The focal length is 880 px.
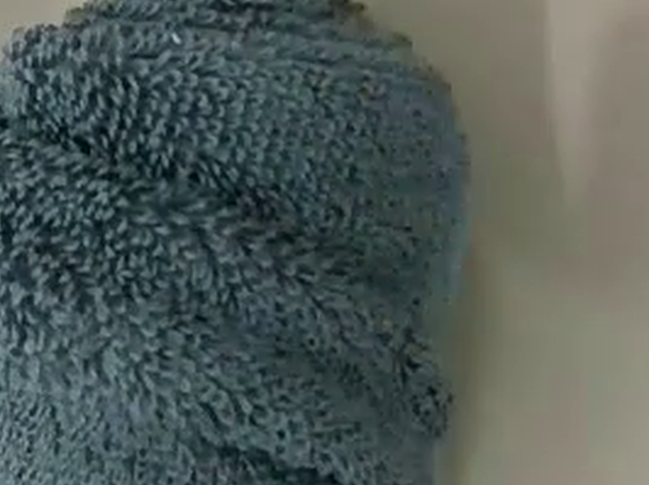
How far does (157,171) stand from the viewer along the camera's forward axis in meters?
0.098

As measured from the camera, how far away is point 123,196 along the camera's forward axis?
9.5 cm

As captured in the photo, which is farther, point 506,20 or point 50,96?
point 506,20

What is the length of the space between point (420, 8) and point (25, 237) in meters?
0.084

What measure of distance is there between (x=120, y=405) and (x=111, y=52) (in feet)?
0.131

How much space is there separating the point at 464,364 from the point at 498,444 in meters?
0.018

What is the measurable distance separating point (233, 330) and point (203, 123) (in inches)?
0.92

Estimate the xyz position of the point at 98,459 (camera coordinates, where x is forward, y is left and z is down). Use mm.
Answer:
(92, 25, 24)

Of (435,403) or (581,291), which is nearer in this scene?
(435,403)

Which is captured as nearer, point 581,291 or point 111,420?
point 111,420

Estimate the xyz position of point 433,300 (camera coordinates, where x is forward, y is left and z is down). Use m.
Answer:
(0.109, -0.014, 0.007)

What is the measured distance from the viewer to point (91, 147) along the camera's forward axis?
3.85 inches

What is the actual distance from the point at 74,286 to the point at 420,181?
0.043 metres

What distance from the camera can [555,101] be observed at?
0.146 meters

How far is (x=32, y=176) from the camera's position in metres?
0.095

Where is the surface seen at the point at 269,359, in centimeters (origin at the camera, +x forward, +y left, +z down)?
(9.4, 0.6, 1.3)

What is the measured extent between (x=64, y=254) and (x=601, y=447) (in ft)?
0.362

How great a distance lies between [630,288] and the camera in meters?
0.150

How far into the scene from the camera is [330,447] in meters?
0.094

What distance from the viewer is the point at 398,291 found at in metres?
0.103

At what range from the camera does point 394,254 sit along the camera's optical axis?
0.342 feet
